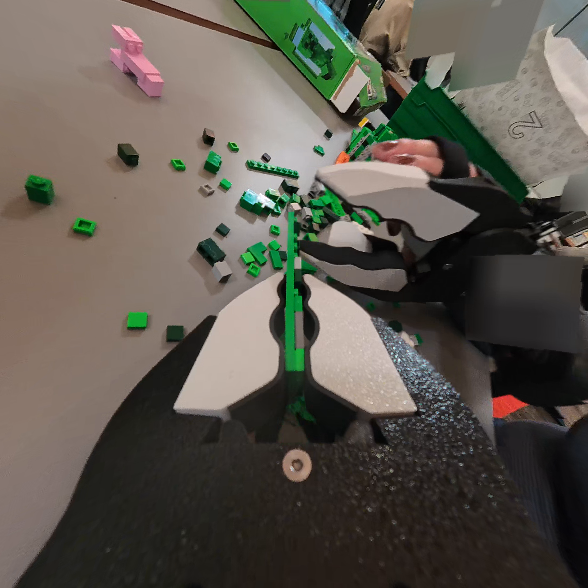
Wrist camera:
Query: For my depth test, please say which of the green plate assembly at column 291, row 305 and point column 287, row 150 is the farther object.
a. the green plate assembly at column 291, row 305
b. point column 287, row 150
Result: b
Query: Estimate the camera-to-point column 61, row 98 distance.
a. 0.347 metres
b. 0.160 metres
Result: b
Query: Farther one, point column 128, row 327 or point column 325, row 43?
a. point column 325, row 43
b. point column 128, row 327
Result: a
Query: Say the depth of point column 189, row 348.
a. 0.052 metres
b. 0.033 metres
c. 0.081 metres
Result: c
